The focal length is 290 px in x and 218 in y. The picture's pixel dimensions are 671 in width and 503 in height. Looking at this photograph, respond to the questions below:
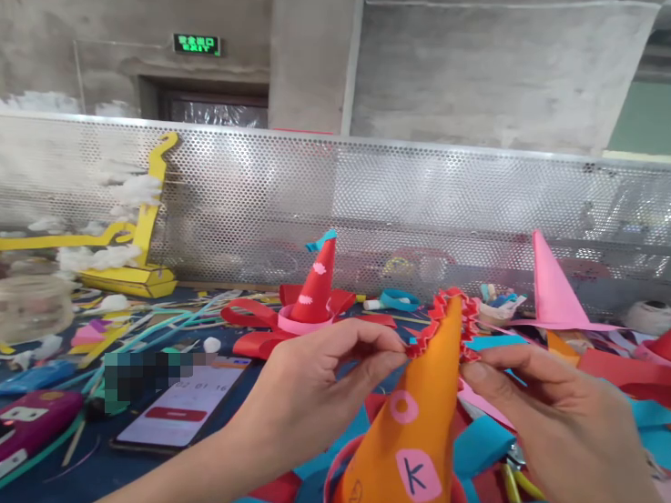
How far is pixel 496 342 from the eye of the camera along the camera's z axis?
0.520 meters

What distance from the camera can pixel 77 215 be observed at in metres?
0.747

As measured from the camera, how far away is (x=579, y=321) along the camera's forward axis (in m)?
0.527

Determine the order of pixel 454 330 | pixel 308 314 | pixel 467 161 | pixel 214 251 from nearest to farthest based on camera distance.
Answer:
pixel 454 330
pixel 308 314
pixel 467 161
pixel 214 251

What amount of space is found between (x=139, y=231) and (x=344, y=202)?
18.56 inches

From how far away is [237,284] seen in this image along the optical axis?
758 mm

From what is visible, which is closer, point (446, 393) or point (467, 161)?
point (446, 393)

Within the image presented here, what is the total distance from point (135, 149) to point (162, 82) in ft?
6.071

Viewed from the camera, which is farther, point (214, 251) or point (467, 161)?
point (214, 251)

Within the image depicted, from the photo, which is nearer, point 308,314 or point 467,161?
point 308,314

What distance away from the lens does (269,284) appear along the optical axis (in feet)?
2.467

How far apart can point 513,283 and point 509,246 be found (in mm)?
142

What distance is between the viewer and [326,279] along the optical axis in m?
0.501

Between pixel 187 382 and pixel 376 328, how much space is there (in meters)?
0.340

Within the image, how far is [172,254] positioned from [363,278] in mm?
577

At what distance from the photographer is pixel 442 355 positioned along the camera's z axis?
0.549 feet

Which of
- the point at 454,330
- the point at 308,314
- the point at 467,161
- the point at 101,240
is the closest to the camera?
the point at 454,330

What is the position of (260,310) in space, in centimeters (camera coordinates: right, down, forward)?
(-14.2, 15.3, 56.8)

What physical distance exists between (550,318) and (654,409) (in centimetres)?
22.5

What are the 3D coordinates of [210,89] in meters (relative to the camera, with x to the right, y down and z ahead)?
(-0.803, -1.410, 1.993)

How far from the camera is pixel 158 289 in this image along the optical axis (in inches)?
26.70

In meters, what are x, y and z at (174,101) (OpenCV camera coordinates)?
(-1.149, -1.445, 2.232)

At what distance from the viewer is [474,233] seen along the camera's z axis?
65.2 centimetres
